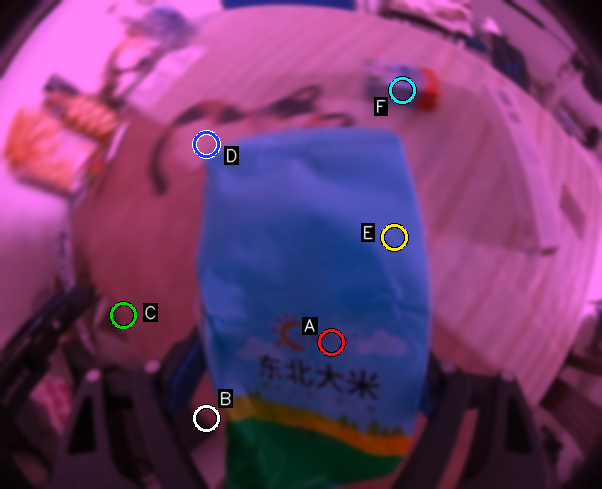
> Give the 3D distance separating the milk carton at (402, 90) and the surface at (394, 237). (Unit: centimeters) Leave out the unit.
25.8
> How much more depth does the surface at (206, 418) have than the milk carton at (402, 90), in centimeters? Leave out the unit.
3.2
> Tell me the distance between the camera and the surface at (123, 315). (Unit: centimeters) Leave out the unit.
28.7
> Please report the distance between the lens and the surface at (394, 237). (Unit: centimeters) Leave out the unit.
6.9
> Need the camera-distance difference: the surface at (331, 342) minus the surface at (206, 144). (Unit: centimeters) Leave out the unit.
-20.1
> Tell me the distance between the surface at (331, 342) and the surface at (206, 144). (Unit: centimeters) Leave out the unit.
30.4
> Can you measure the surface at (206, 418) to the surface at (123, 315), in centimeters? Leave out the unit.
20.2
